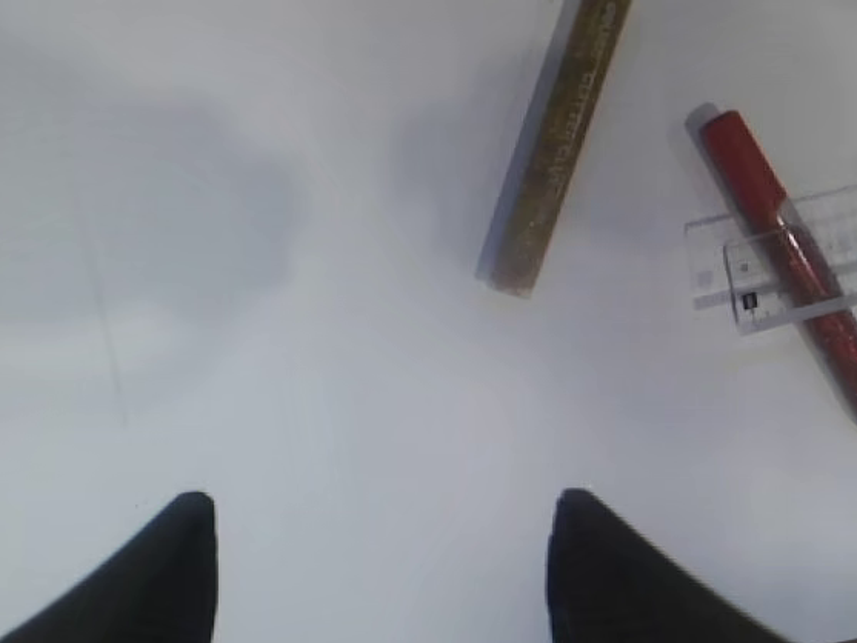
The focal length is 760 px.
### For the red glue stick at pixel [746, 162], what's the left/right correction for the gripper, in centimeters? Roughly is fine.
right 11 cm

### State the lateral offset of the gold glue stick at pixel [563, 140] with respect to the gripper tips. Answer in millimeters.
right 55 mm

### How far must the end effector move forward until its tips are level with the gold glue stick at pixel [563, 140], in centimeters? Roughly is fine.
14 cm

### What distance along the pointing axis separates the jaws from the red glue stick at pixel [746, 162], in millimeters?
143 mm

